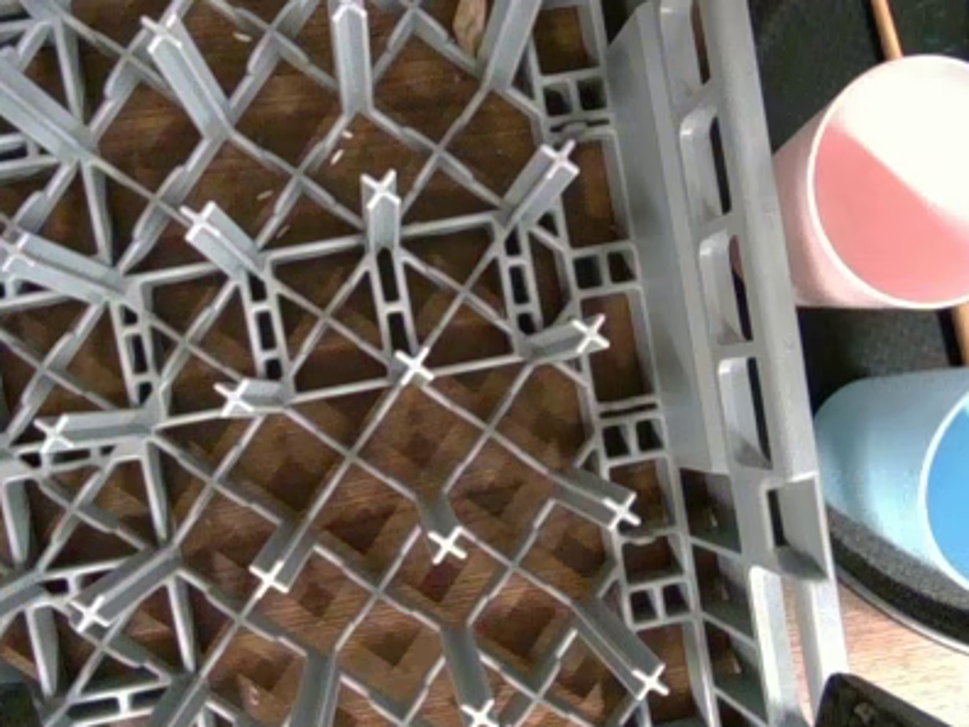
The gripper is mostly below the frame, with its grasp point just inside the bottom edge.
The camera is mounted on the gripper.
sideways + vertical offset from gripper axis to the pink cup at (909, 170)
Round it. -> right 16 centimeters, then up 4 centimeters
How far left/right must the TCP travel to sit in line with the chopstick at (967, 339)? Round it. -> right 22 centimeters
fingertips to the pink cup at (909, 170), forward component along the gripper's axis only? Round it. -> 20 centimeters
